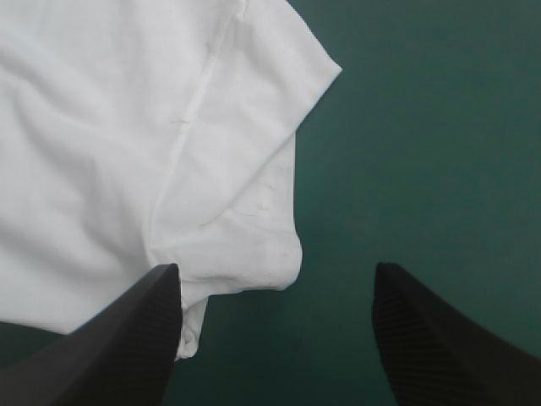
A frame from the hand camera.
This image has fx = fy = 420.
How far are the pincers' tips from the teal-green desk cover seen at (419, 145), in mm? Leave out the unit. 197
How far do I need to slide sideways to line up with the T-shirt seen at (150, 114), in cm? 8.0 to the left
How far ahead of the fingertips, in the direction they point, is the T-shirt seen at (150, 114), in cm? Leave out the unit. 17.0
